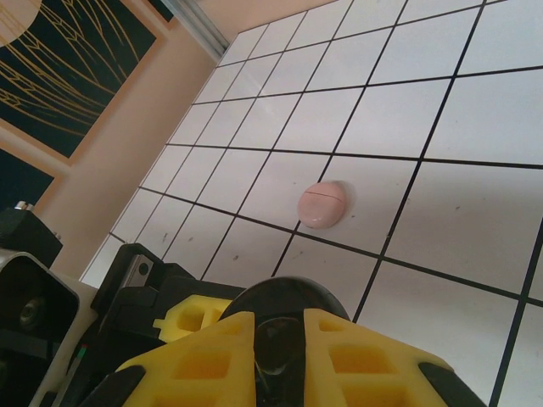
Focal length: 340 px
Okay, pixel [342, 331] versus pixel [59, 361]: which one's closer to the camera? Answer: pixel [342, 331]
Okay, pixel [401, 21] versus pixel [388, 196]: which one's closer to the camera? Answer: pixel [388, 196]
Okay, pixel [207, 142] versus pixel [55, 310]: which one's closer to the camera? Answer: pixel [55, 310]
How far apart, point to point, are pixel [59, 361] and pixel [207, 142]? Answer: 47.4 centimeters
